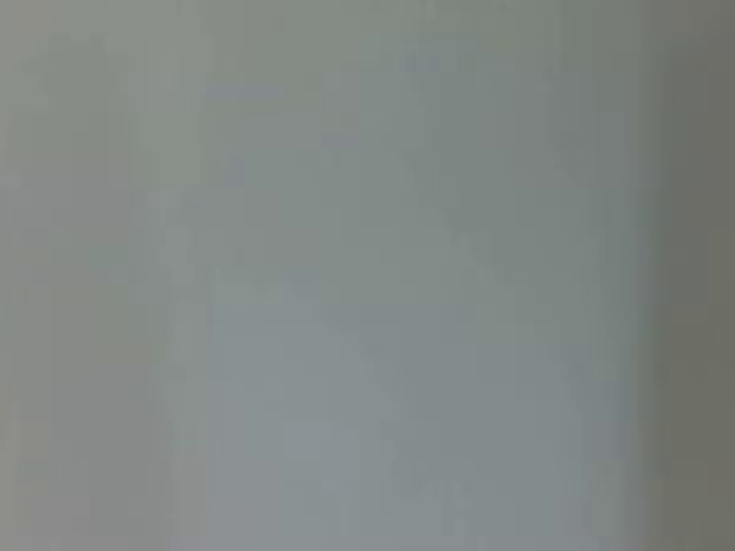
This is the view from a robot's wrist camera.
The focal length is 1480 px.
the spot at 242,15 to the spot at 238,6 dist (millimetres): 2
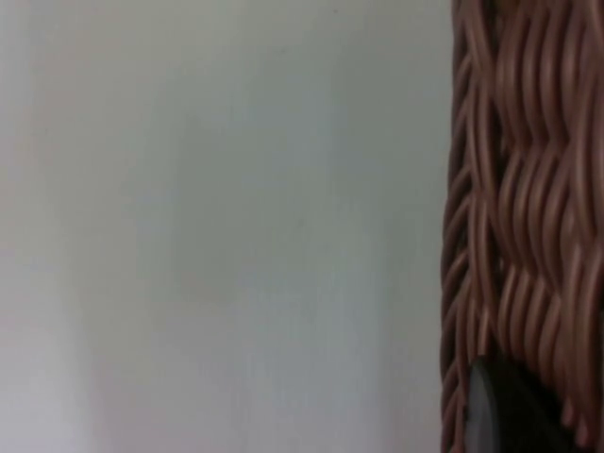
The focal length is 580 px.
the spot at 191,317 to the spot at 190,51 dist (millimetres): 96
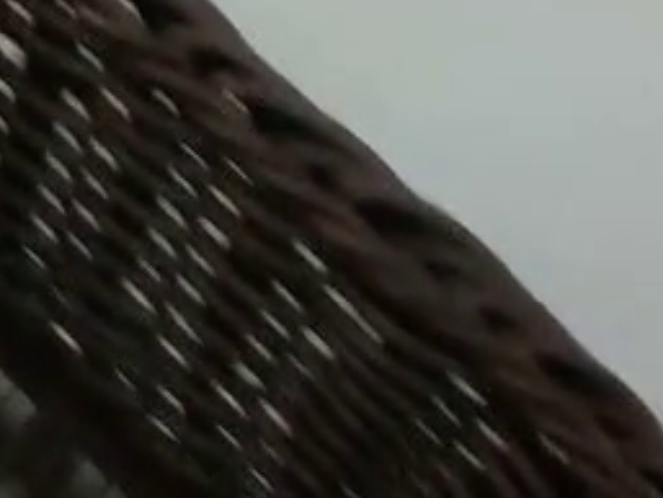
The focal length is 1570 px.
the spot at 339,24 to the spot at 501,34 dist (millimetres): 47
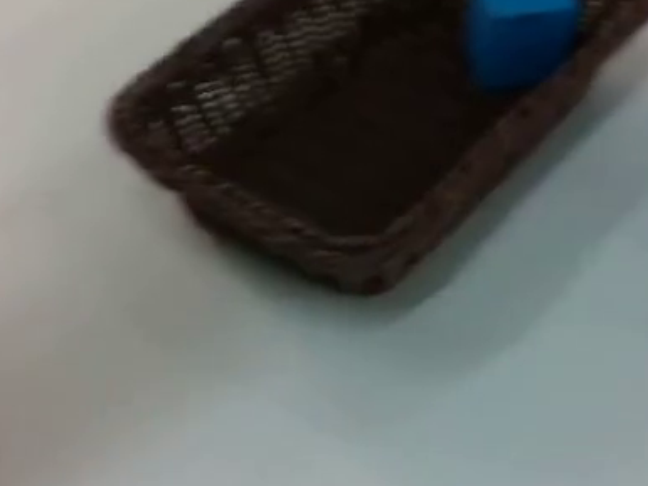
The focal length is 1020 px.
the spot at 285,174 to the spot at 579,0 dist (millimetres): 211
